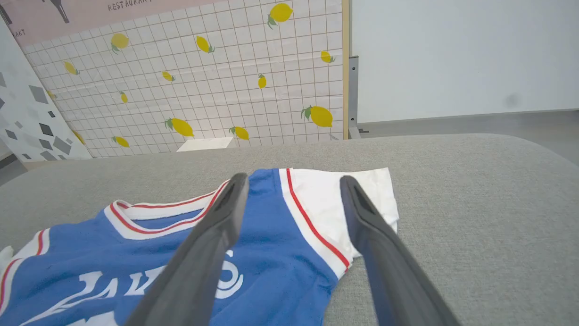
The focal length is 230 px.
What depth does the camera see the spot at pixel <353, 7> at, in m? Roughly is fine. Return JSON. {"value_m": 0.83}
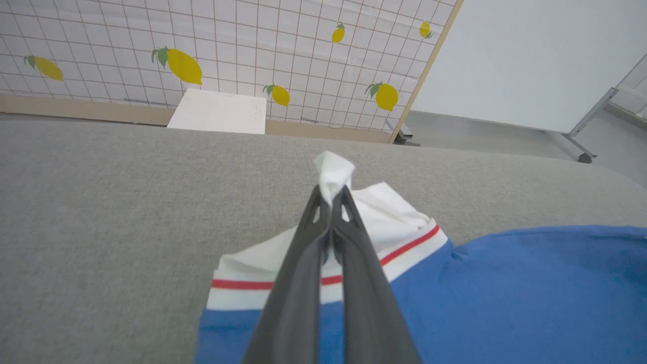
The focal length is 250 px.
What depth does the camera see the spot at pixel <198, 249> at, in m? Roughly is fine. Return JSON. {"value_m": 0.16}
